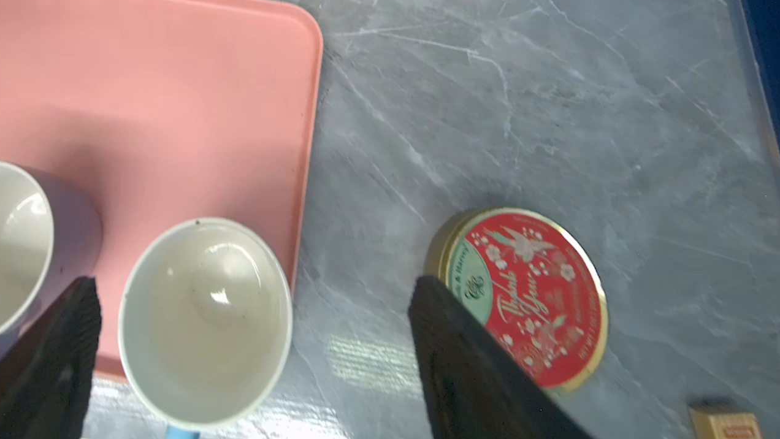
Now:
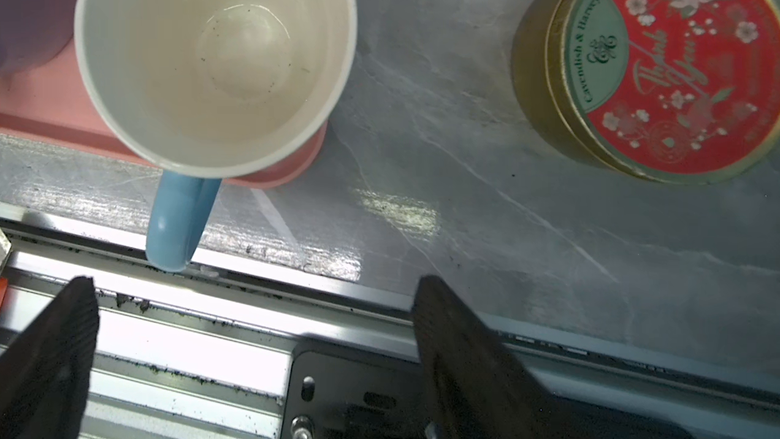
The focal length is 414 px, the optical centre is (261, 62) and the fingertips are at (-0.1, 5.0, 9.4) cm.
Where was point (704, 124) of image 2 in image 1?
[551, 345]
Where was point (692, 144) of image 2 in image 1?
[545, 362]
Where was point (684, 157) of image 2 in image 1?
[541, 372]
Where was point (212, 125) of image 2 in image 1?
[203, 365]
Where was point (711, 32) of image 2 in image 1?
[545, 273]
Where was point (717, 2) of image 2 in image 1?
[545, 250]
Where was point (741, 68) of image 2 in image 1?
[568, 300]
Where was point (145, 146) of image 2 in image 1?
[160, 409]
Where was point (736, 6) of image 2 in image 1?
[558, 253]
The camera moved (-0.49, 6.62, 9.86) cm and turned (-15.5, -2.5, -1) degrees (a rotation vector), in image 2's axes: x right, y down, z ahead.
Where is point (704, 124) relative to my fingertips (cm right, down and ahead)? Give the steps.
Match in image 1: (551, 345)
Lens distortion: small
Corrected for the turn = (551, 345) rotated by (15.5, 2.5, 1) degrees = (534, 213)
Disparity in x = 534 - 704 = -170 px
Pixels from centre = 534 - 261 = 273 px
Depth = (focal length · move right - pixels from centre · move ahead) / disparity = (414 · (-0.49) - 273 · 9.86) / (-170) = (-202.86 - 2691.78) / (-170) = -2894.64 / (-170) = 17.0 cm
Right of the camera ≈ 18.3 cm
Down from the camera ≈ 2.4 cm
Offset = (right, down, depth) - fingertips = (18.3, 2.4, 17.0) - (-0.1, 5.0, 9.4) = (18.4, -2.6, 7.6) cm
Would closing now pinch that exact spot? no
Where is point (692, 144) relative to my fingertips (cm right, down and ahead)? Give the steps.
Match in image 1: (545, 362)
Lens distortion: small
Corrected for the turn = (545, 362) rotated by (15.5, 2.5, 1) degrees = (526, 226)
Disparity in x = 526 - 692 = -166 px
Pixels from centre = 526 - 261 = 265 px
Depth = (focal length · move right - pixels from centre · move ahead) / disparity = (414 · (-0.49) - 265 · 9.86) / (-166) = (-202.86 - 2612.9) / (-166) = -2815.76 / (-166) = 17.0 cm
Right of the camera ≈ 17.8 cm
Down from the camera ≈ 3.2 cm
Offset = (right, down, depth) - fingertips = (17.8, 3.2, 17.0) - (-0.1, 5.0, 9.4) = (17.9, -1.8, 7.6) cm
Would closing now pinch that exact spot? no
